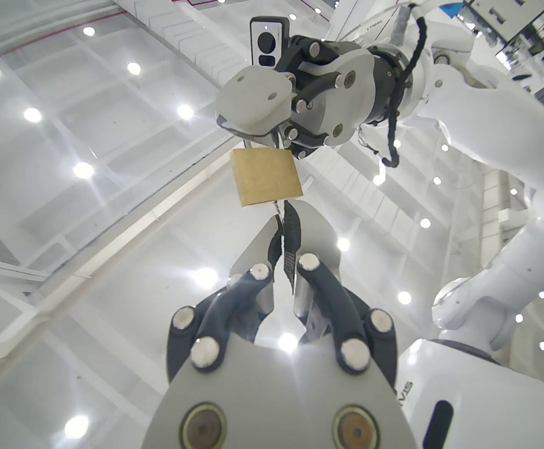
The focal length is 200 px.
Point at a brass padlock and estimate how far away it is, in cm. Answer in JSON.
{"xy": [264, 175], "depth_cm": 13.8}
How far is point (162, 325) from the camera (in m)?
2.451
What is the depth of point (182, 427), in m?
0.051
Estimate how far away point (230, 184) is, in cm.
327.0
